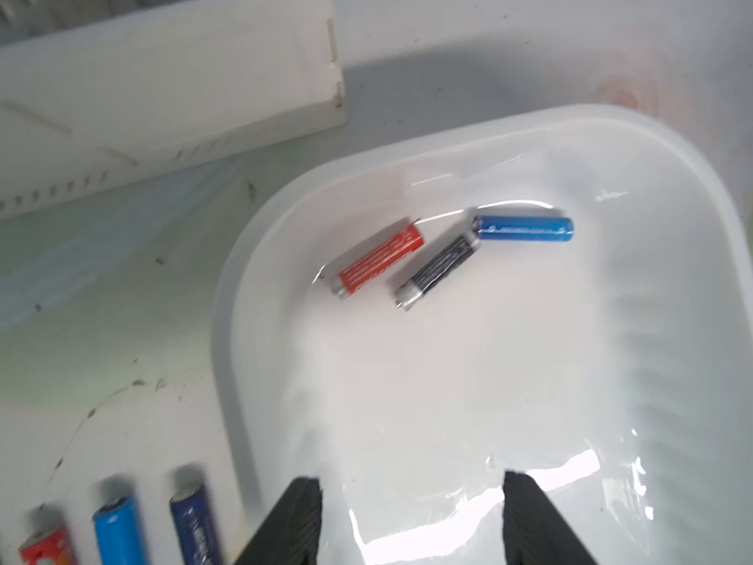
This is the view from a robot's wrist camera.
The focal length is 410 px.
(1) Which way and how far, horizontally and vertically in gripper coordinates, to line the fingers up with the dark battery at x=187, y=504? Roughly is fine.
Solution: 9 centimetres to the left, 7 centimetres down
